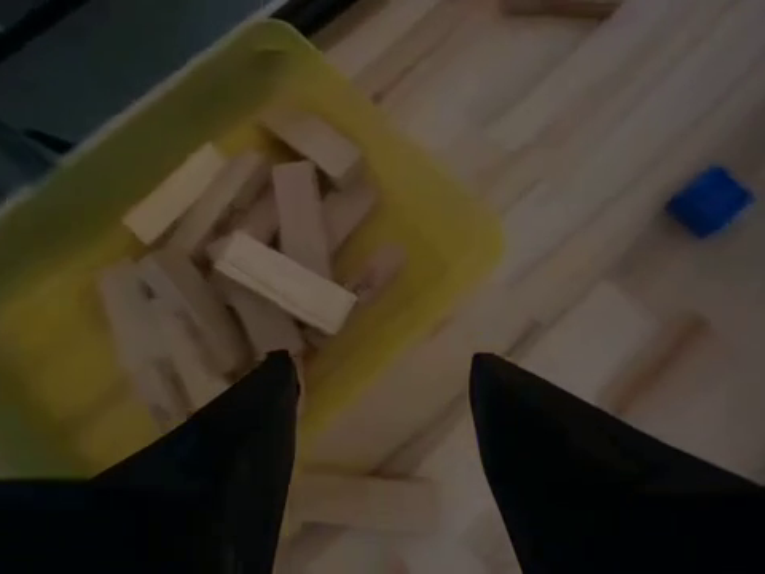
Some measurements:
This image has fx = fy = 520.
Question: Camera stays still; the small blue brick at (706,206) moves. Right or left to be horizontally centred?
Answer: left

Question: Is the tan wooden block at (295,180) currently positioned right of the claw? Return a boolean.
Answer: false

